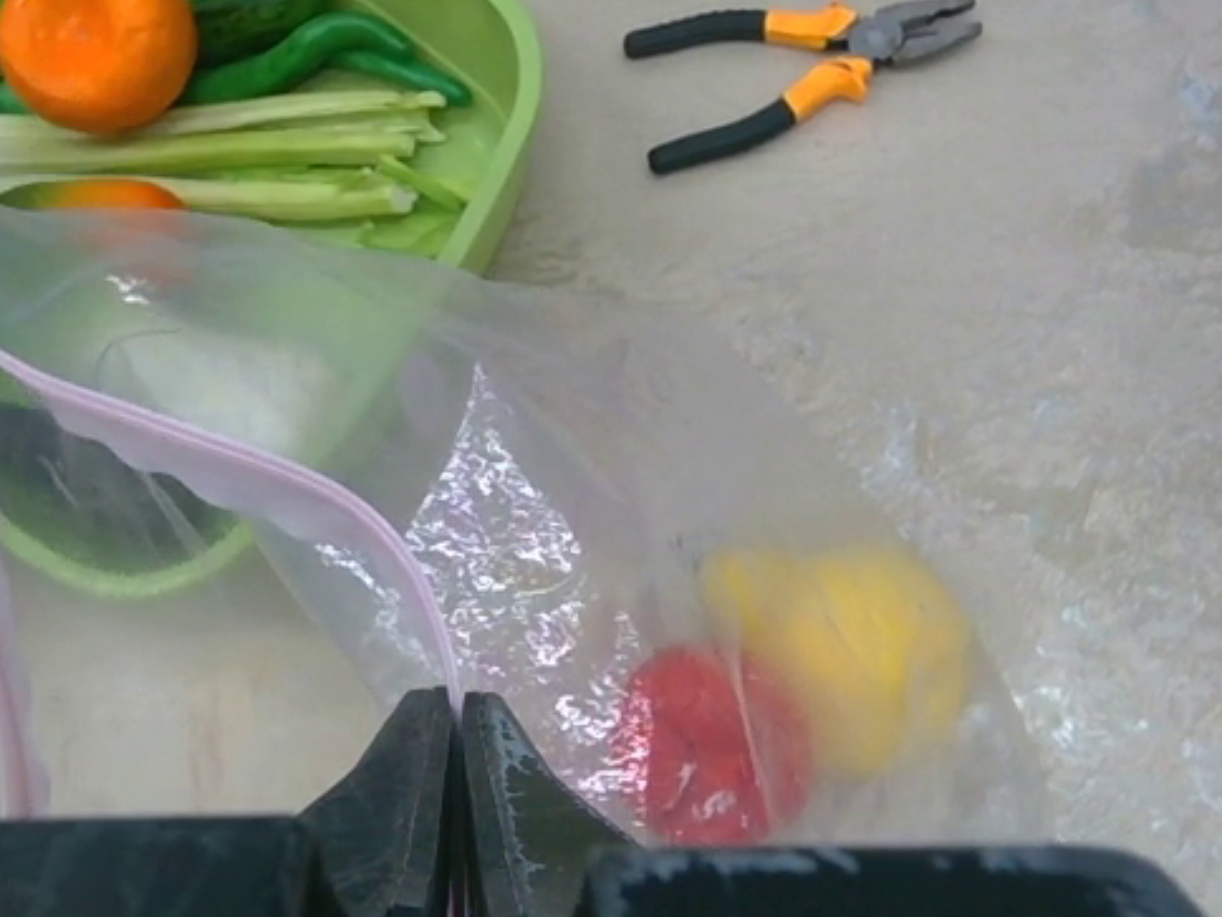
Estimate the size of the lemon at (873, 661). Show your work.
Real span: about 7.5 cm
Endpoints: (796, 556), (933, 744)
Span in pixels = sqrt((933 - 796)^2 + (744 - 556)^2) = 233 px
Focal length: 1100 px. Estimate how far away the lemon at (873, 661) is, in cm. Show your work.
Distance from the camera = focal length * real span / span in pixels = 1100 * 7.5 / 233 = 35.4 cm
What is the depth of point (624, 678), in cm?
33.1
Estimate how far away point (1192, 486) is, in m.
0.382
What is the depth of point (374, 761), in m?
0.110
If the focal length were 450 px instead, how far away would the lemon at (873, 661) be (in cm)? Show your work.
Distance from the camera = focal length * real span / span in pixels = 450 * 7.5 / 233 = 14.5 cm
